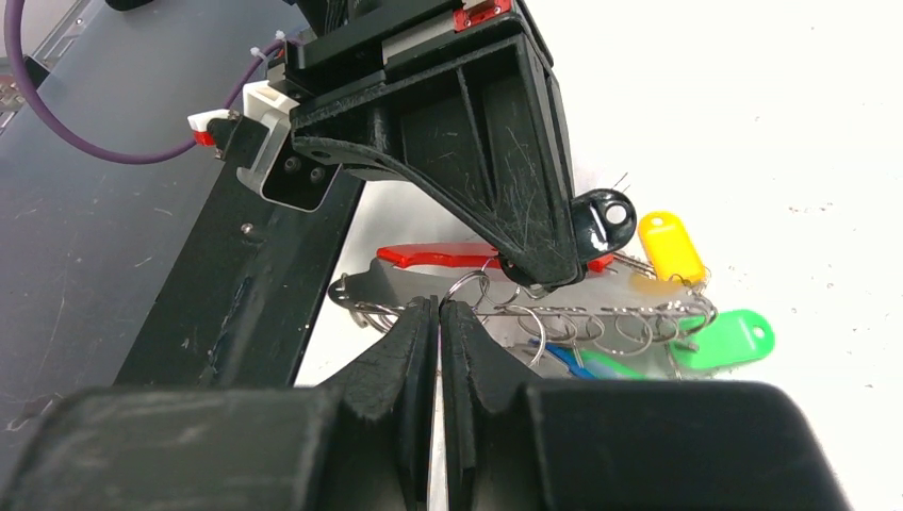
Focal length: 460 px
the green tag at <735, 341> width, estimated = 2.1 centimeters
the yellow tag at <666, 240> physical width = 2.1 centimeters
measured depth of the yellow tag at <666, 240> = 22.2 centimeters
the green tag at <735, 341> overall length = 4.2 centimeters
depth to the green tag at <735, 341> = 20.0 centimeters
